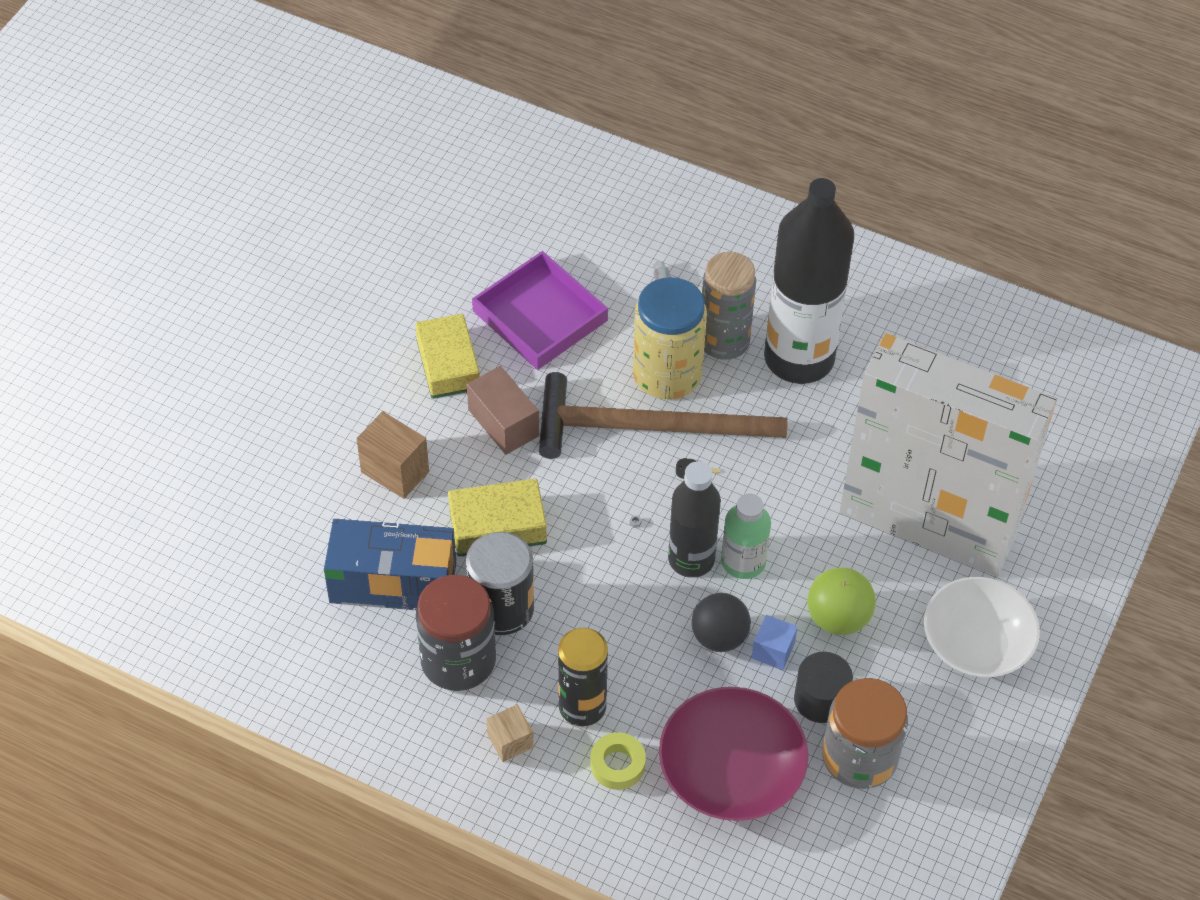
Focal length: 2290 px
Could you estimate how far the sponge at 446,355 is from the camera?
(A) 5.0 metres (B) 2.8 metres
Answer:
(B)
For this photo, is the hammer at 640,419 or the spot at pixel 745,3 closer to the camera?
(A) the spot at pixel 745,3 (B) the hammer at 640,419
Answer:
(B)
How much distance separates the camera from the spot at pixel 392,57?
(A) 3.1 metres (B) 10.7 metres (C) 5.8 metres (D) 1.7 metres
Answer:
(A)
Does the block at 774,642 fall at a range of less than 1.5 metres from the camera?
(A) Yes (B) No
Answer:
(B)
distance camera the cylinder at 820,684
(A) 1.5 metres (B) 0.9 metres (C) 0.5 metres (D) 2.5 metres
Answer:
(D)
